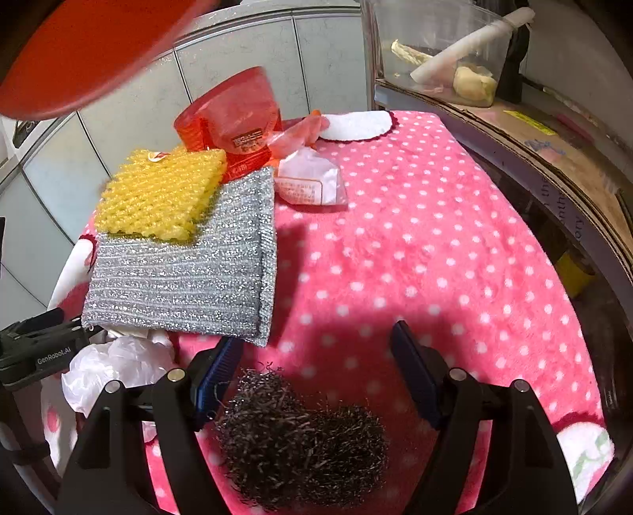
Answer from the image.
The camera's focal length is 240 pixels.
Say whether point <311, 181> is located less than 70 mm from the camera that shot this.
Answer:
no
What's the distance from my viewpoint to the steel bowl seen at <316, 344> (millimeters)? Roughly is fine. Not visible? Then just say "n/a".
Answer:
n/a
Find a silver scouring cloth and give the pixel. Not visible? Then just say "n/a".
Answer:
<186, 277>
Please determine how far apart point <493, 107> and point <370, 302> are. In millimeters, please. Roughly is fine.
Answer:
about 366 mm
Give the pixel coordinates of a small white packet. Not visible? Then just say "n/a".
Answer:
<313, 182>
